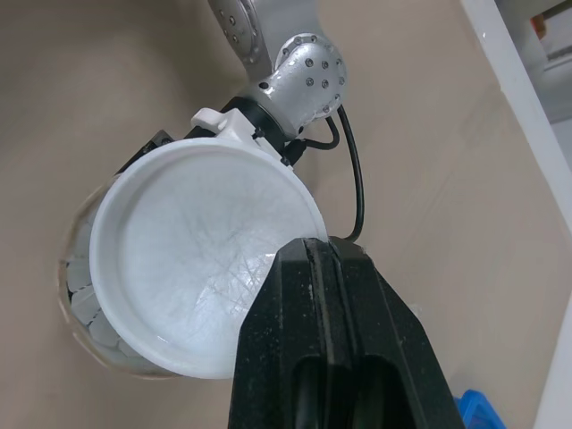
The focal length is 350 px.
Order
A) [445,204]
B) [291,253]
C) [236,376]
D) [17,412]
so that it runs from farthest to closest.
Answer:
[445,204] > [17,412] > [291,253] > [236,376]

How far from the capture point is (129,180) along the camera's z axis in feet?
0.298

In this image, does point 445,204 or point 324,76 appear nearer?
point 324,76

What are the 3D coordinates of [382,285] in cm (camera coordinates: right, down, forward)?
(1.9, 1.4, 7.1)

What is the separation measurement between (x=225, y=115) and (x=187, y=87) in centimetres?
10.0

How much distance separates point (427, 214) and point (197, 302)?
37.5 centimetres

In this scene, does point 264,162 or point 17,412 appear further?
point 17,412

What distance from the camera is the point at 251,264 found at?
4.16 inches

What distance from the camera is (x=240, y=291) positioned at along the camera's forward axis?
0.105 metres

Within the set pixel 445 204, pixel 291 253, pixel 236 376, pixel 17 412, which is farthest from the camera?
pixel 445 204

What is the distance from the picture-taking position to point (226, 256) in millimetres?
105

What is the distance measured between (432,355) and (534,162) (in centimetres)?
71.7

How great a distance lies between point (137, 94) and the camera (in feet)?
0.817

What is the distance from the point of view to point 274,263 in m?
0.078

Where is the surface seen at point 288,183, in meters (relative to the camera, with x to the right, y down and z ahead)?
(0.000, -0.009, 0.102)

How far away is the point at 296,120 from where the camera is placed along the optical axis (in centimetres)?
22.0

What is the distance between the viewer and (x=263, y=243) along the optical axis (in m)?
0.106

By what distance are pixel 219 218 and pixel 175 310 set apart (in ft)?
0.097

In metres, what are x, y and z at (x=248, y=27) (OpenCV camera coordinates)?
(-0.025, -0.118, 0.219)

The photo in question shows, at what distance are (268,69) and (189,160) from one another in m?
0.151

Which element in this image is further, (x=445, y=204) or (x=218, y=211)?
(x=445, y=204)

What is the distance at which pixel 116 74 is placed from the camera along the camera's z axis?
242 millimetres

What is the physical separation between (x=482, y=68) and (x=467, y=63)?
4.3cm
